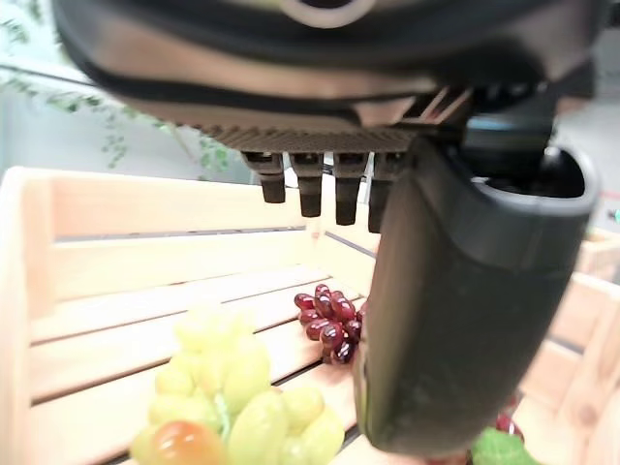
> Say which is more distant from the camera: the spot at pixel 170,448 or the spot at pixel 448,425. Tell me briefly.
I think the spot at pixel 170,448.
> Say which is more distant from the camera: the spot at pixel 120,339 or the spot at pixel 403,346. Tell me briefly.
I think the spot at pixel 120,339.
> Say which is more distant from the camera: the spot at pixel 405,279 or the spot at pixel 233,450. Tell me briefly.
I think the spot at pixel 233,450.
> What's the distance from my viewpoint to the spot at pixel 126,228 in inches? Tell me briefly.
12.6 in from the camera.
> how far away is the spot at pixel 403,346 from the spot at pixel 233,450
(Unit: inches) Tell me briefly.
It comes to 5.0 in.
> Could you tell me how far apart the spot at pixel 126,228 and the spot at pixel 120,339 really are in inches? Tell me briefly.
5.0 in
